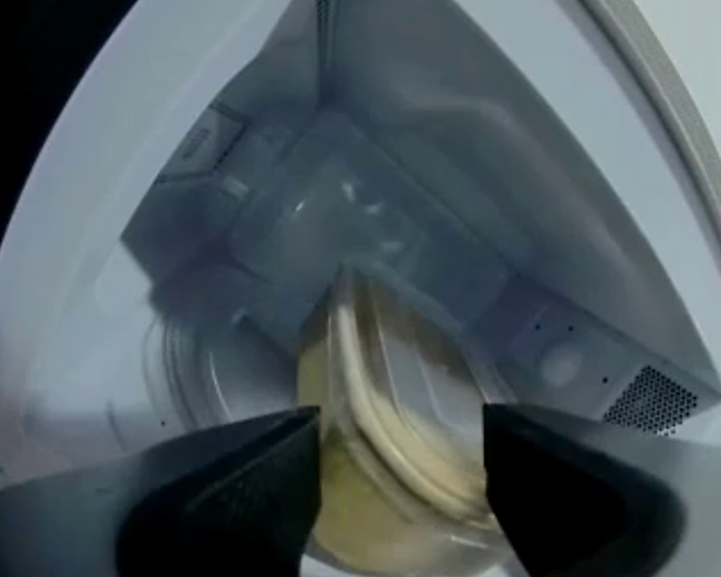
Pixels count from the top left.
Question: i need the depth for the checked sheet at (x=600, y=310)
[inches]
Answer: Checked sheet not visible.

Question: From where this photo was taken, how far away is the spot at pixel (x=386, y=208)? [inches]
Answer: 13.4 inches.

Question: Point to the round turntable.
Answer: (x=195, y=372)

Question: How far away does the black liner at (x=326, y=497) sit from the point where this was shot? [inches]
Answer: No black liner in view.

